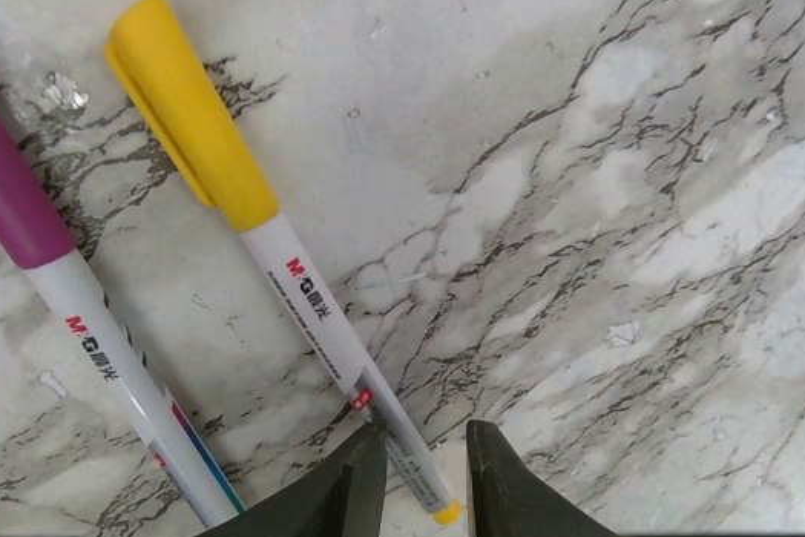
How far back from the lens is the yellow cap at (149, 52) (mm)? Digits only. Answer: 103
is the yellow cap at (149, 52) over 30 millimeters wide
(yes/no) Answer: No.
